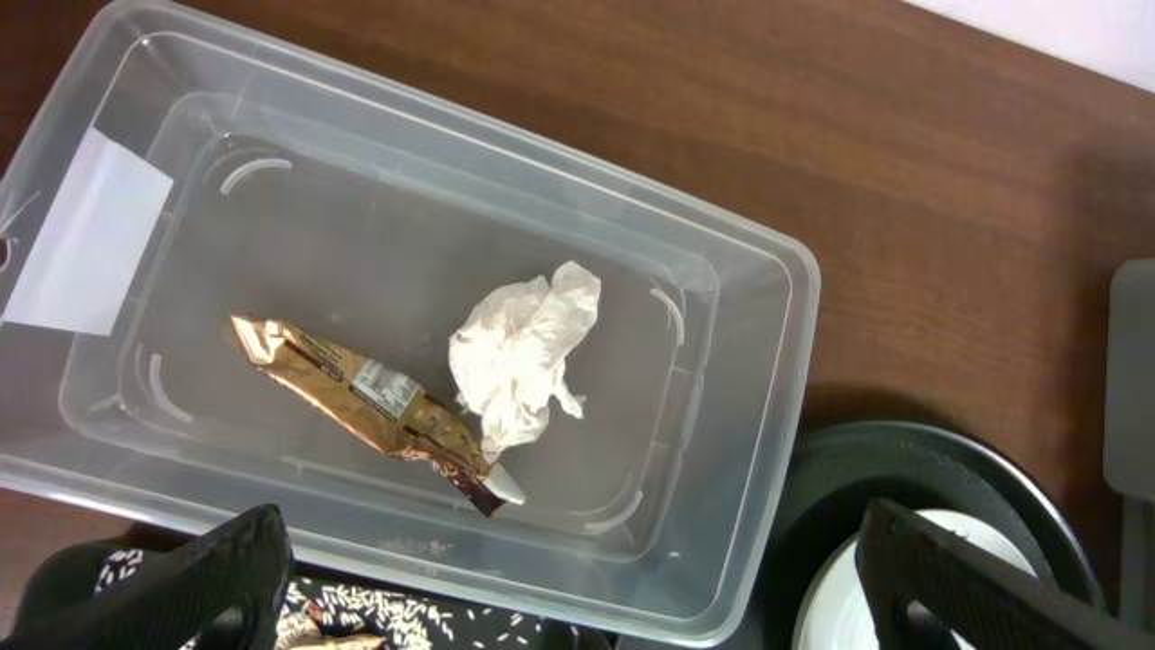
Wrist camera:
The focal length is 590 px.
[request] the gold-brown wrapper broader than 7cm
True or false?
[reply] false
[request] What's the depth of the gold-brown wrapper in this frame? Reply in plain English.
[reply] In camera coordinates, the gold-brown wrapper has a depth of 29.9cm.
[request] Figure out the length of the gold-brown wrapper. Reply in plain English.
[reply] Tip to tip, the gold-brown wrapper measures about 14.0cm.
